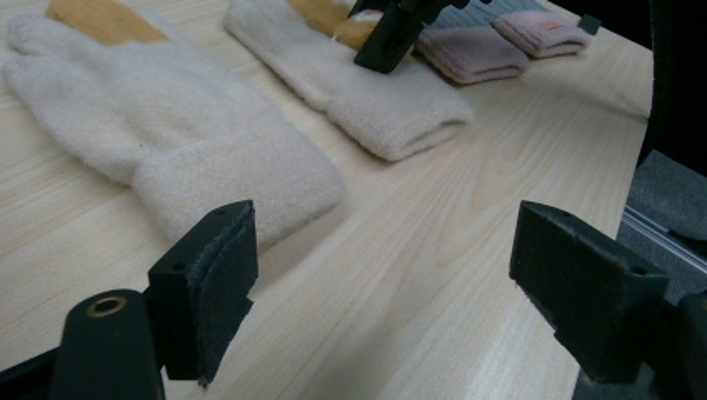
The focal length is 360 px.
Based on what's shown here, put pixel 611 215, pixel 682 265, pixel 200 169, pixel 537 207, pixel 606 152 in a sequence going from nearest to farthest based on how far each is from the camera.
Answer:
pixel 537 207 → pixel 200 169 → pixel 611 215 → pixel 606 152 → pixel 682 265

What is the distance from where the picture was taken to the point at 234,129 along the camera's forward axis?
16.1 centimetres

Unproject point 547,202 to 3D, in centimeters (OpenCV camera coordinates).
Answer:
(10.8, 0.1, 20.0)

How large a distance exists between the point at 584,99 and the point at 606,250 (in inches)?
10.44

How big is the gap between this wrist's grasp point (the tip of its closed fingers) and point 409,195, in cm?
7.2

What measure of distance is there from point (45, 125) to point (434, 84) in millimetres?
201

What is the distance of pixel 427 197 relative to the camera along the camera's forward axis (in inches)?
7.26

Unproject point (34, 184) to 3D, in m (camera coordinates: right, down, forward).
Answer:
(-0.129, -0.007, 0.145)

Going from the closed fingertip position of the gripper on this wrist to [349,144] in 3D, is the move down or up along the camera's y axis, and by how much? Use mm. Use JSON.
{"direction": "up", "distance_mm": 38}

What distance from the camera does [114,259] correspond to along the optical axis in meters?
0.13

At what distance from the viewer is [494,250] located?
172mm

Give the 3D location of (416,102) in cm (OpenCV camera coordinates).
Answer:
(3.6, -5.6, 20.8)

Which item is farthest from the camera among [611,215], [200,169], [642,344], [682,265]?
[682,265]

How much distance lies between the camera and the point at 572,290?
0.255 feet

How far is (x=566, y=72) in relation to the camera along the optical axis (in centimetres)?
30.4

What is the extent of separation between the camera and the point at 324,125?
7.94 inches

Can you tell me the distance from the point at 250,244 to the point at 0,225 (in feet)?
0.37

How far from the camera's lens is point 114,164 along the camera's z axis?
141mm

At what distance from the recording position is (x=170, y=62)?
182 mm

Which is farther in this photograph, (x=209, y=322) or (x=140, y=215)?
(x=140, y=215)

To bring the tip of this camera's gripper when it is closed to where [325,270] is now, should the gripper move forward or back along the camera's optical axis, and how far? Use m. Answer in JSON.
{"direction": "forward", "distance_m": 0.035}

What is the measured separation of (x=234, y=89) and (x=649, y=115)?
0.31 metres

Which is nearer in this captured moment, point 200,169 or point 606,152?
point 200,169

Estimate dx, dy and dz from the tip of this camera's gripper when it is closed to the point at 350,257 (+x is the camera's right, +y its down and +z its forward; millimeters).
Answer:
(-11, 17, 41)

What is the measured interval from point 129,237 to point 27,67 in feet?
0.37

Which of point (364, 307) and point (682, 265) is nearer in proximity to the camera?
point (364, 307)
